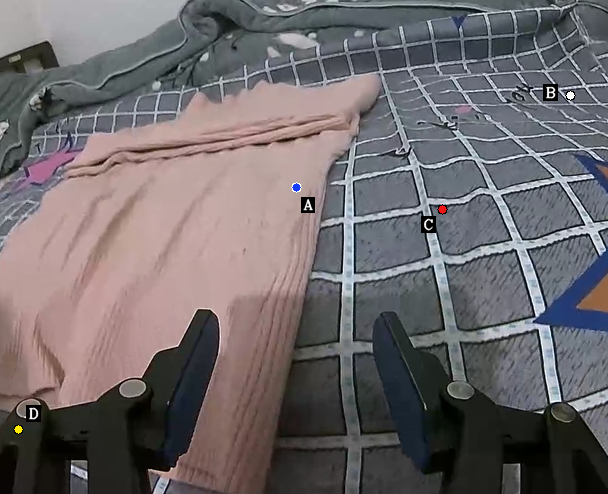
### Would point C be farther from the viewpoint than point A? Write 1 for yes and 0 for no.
0

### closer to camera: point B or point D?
point D

